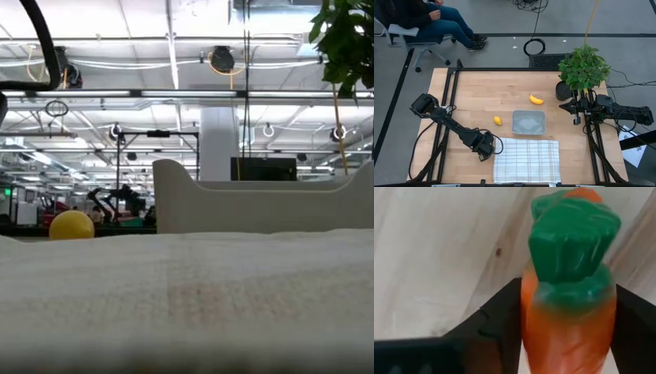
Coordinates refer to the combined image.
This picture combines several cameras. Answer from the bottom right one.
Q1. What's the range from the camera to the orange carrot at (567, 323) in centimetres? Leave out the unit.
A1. 6.9

